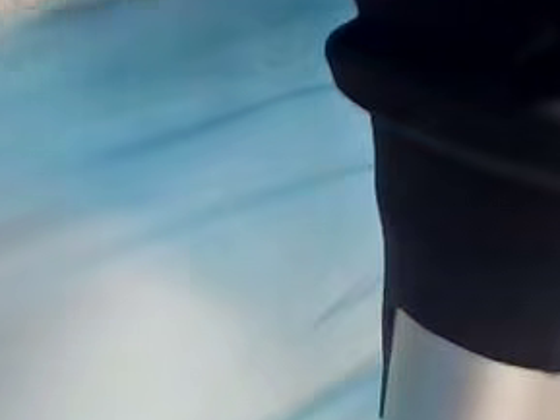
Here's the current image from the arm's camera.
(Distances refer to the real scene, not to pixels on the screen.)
How far is the spot at (336, 120) from the spot at (26, 304)? Answer: 8.2 cm
How far is the spot at (506, 217) from the spot at (47, 382)? Answer: 13.3 cm
How far is the spot at (82, 345) from the spot at (12, 401)? Answer: 2.0 cm
